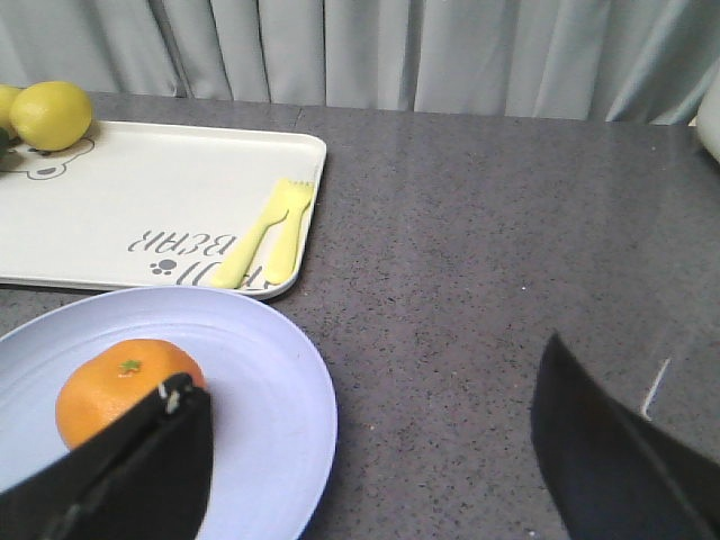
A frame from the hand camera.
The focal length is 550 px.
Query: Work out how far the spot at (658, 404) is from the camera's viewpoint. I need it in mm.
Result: 355 mm
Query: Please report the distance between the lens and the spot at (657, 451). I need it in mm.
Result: 79 mm
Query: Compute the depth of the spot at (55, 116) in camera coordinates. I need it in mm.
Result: 549 mm
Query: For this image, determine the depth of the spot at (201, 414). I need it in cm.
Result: 11.1 cm
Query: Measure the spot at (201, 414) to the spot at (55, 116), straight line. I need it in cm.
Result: 53.9 cm
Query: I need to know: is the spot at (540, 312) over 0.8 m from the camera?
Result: no
